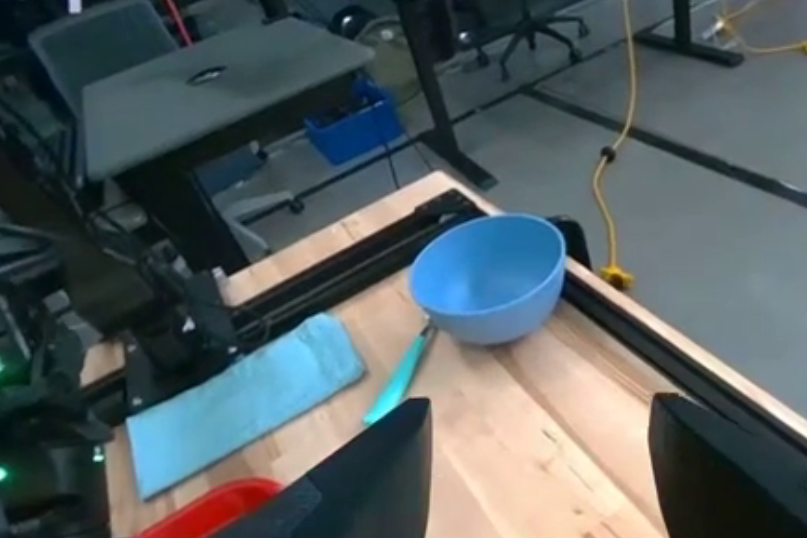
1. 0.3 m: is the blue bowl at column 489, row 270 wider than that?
No
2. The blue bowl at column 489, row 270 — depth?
63.3 cm
